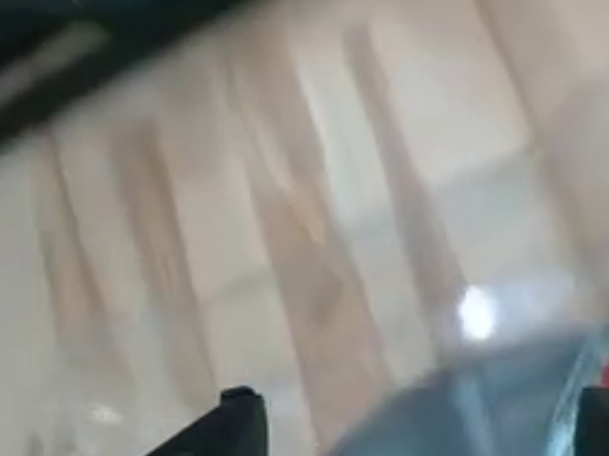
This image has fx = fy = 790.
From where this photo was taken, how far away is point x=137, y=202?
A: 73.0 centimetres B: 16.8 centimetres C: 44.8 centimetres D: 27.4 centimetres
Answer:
C: 44.8 centimetres
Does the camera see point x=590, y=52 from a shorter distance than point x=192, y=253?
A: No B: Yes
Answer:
B: Yes
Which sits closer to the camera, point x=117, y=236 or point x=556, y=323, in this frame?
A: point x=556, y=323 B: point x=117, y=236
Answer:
A: point x=556, y=323
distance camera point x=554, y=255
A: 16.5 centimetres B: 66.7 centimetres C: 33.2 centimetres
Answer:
C: 33.2 centimetres
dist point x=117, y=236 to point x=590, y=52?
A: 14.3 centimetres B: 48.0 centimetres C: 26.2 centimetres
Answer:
C: 26.2 centimetres
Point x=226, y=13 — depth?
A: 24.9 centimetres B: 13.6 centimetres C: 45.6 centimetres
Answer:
C: 45.6 centimetres
